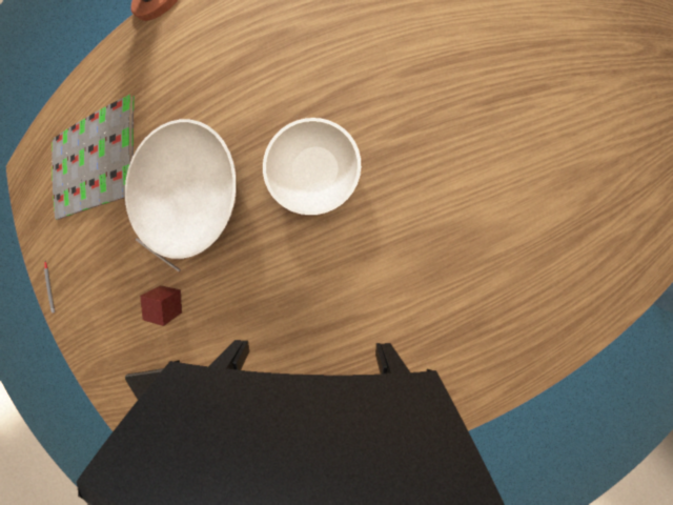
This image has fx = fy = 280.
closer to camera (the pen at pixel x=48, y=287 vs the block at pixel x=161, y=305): the block
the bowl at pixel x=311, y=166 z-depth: 27.8 centimeters
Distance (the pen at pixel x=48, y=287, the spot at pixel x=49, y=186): 18.1 centimeters
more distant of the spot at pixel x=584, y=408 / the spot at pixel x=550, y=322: the spot at pixel x=584, y=408
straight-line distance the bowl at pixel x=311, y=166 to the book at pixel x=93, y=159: 31.7 centimeters
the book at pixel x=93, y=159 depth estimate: 27.7 centimeters
